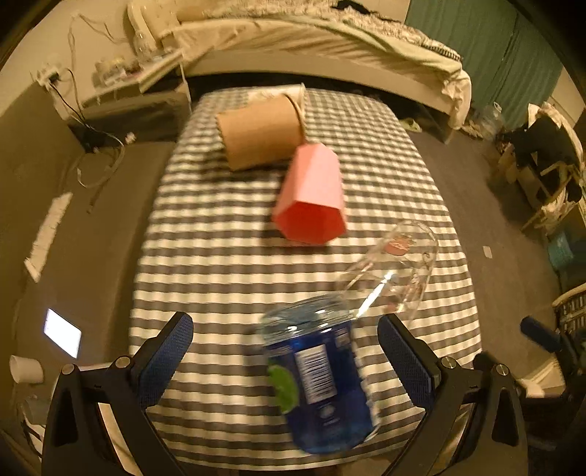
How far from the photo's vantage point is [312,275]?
212 millimetres

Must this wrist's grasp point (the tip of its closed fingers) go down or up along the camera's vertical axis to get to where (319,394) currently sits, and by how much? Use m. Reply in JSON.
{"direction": "down", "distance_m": 0.051}

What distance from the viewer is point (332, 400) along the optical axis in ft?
0.364

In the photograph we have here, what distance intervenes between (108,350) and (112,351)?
1.2cm

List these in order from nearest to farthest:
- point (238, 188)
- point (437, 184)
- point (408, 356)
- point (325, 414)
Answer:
point (408, 356)
point (325, 414)
point (238, 188)
point (437, 184)

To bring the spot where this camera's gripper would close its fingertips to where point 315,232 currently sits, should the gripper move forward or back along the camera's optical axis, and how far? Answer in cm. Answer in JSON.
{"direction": "forward", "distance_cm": 7.4}

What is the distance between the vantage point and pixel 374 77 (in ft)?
3.024

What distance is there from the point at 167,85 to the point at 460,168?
1868 mm

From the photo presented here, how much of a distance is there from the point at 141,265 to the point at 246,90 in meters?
0.377

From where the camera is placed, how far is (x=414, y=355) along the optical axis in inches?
2.79

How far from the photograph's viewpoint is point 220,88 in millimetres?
1236

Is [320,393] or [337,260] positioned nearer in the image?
[320,393]

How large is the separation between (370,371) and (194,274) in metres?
0.189

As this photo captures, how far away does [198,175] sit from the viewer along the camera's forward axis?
25.6 centimetres

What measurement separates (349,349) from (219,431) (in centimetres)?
13.8

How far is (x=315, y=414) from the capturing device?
109 millimetres

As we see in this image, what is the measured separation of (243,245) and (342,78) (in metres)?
1.276

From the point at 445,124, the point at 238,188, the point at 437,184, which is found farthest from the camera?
the point at 445,124

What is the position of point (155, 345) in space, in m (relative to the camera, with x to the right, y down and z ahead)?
(-0.052, 0.039, 0.075)

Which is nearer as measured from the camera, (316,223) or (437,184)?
(316,223)

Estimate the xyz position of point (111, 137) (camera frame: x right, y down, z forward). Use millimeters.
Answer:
(-626, -406, 556)

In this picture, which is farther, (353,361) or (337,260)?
(337,260)

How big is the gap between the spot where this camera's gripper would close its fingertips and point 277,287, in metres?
0.074

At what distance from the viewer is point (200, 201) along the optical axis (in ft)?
0.782

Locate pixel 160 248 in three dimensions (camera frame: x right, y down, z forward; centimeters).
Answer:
(-12.9, -0.2, 21.1)

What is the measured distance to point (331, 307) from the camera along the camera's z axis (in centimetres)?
13.9

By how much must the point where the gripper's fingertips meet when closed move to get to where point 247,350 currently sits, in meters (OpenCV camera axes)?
(-0.032, 0.051, 0.048)
